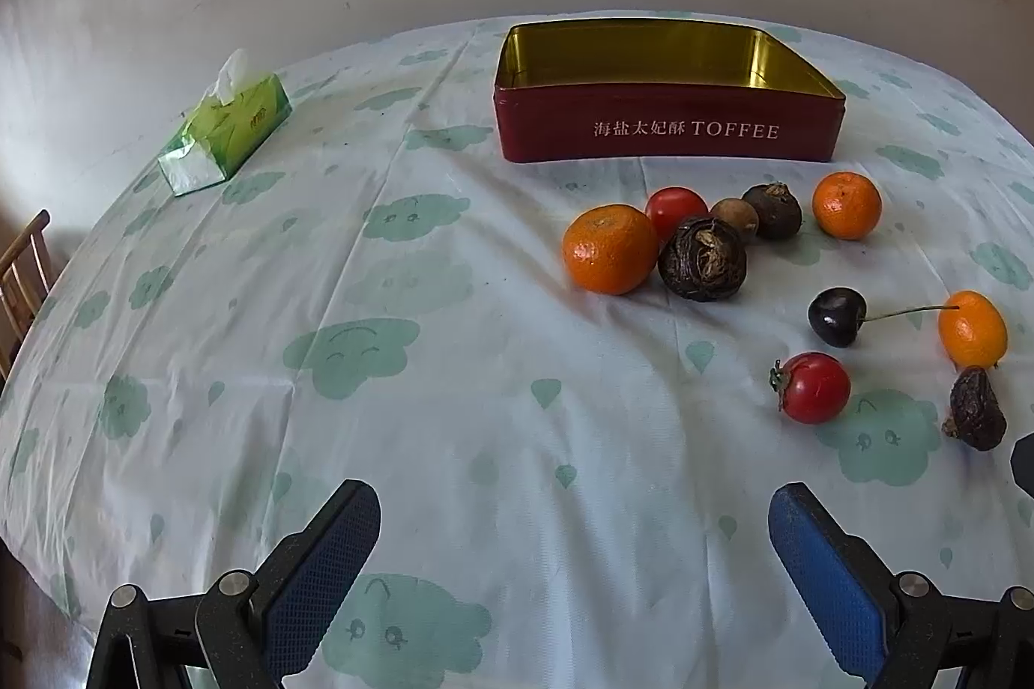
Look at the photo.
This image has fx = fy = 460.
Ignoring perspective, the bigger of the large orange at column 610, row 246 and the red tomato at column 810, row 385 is the large orange.
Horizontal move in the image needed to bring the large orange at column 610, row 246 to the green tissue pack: left.
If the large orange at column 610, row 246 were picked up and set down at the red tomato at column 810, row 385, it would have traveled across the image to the right.
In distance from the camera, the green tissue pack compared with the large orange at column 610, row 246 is farther.
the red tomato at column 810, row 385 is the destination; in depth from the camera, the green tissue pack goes closer
